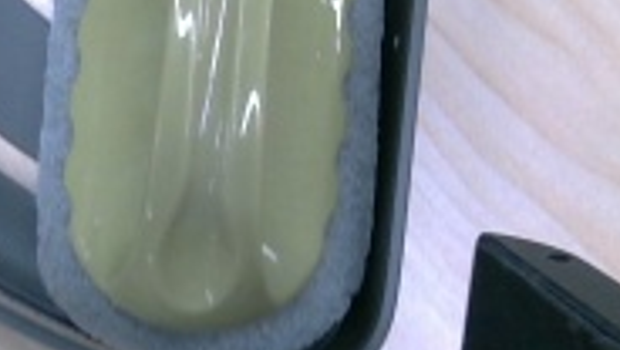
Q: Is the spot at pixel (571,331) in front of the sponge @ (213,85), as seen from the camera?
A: Yes.
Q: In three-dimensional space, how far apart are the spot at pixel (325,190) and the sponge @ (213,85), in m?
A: Approximately 0.034 m.
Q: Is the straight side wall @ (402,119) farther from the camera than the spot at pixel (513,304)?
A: Yes.
